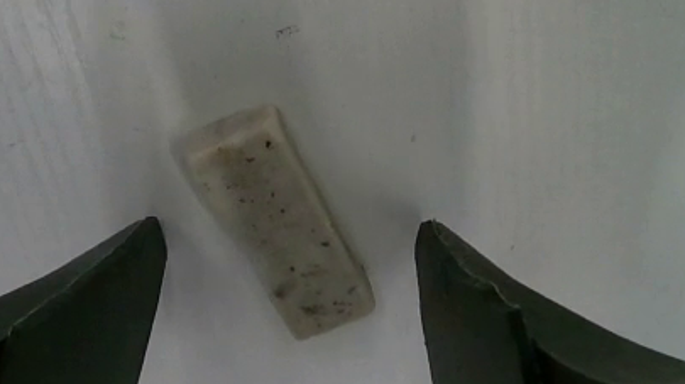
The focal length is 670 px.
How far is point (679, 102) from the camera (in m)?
0.141
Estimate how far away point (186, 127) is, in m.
0.139
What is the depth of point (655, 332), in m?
0.176
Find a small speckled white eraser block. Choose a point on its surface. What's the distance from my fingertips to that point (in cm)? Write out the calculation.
Where the fingertips would meet: at (287, 226), depth ≈ 14.9 cm
Small speckled white eraser block: at (249, 175), depth ≈ 13.2 cm
Ahead = object depth − fingertip depth = 13.2 − 14.9 = -1.7 cm
Right of the fingertips ≈ -0.7 cm
Down from the fingertips ≈ -1.2 cm
Straight-line distance = √(ahead² + right² + down²) = √((-1.7)² + (-0.7)² + (-1.2)²) = 2.2 cm
